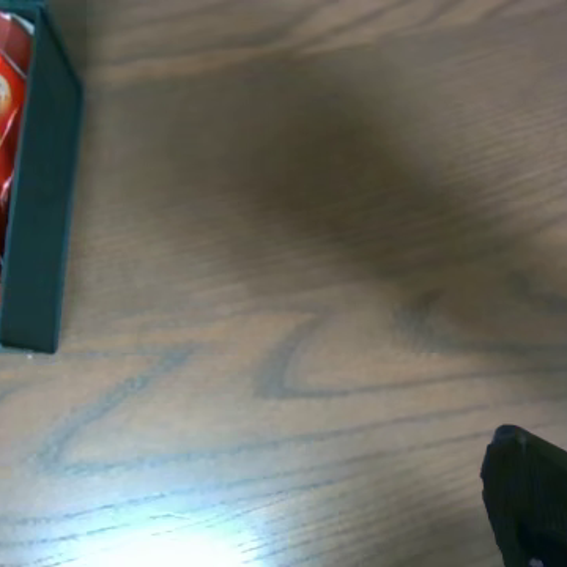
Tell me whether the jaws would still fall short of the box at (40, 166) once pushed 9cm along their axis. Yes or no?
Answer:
Yes
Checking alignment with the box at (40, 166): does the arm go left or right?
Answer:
Left for the box at (40, 166).
